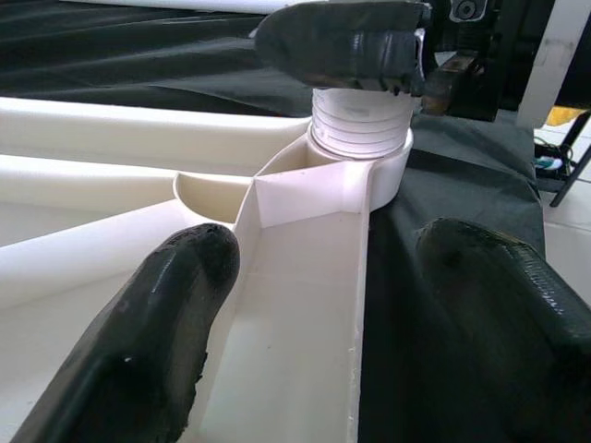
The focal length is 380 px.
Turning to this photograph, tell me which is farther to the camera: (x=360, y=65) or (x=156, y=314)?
(x=360, y=65)

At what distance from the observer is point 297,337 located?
159 mm

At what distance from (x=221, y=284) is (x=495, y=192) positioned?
0.207 meters

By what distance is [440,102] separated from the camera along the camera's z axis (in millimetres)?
141

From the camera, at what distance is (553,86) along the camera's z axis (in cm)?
12.4

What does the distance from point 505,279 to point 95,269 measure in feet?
0.563

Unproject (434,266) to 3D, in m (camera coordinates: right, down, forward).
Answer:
(0.033, 0.011, 0.093)

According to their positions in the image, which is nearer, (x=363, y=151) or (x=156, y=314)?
(x=156, y=314)

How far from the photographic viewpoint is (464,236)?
0.083 metres

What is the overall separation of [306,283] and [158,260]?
0.111 m

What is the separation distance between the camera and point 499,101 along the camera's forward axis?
13.6 cm

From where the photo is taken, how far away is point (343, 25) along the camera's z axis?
5.17 inches

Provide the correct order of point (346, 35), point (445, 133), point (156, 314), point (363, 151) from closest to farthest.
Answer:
point (156, 314)
point (346, 35)
point (363, 151)
point (445, 133)

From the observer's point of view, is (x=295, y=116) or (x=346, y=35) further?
(x=295, y=116)

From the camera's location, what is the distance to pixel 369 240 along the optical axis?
0.212 metres

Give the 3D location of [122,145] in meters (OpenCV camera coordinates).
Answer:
(-0.118, -0.052, 0.249)

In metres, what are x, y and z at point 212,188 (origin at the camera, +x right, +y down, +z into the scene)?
(-0.044, -0.017, 0.192)

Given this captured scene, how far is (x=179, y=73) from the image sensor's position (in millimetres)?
360

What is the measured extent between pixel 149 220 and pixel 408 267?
0.133m

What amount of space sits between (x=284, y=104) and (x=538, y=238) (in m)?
0.209

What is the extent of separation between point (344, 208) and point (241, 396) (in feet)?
0.363

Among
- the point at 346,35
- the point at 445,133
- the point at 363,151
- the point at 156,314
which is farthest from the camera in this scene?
the point at 445,133

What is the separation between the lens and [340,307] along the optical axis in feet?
0.554
